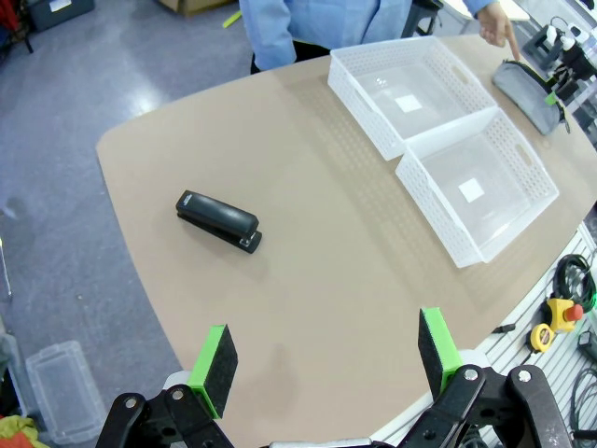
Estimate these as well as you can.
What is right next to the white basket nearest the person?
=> Another white basket
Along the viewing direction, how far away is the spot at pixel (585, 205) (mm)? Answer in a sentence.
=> The distance between the lens and the spot at pixel (585, 205) is 637 millimetres.
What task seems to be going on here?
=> The gripper seems to be getting ready to pick up an object from the table, perhaps to put it in a basket.
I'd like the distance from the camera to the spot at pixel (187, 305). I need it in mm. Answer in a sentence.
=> The image puts the spot at pixel (187, 305) at a depth of 416 millimetres.
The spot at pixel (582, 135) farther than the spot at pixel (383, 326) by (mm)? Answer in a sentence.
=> Along the optical axis, the spot at pixel (582, 135) lies beyond the spot at pixel (383, 326) by 302 millimetres.
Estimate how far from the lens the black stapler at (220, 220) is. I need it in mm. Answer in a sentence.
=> The camera is separated from the black stapler at (220, 220) by 407 millimetres.
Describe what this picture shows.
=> A robot gripper with green-edged fingers faces a tan table holding a black stapler, two white plastic baskets and a grey pouch, with a person in blue standing at the far side.
